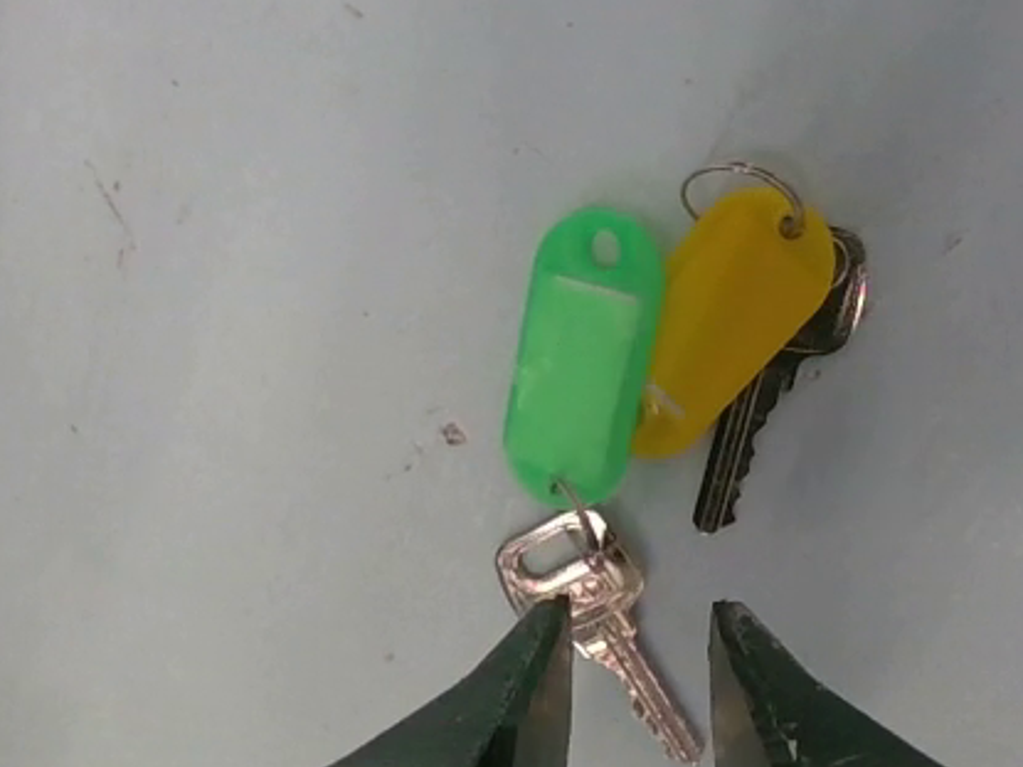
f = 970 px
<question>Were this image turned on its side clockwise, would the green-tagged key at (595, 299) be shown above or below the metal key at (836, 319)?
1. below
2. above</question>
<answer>2.</answer>
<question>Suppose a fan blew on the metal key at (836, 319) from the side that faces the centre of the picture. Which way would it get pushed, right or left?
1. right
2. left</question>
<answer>1.</answer>
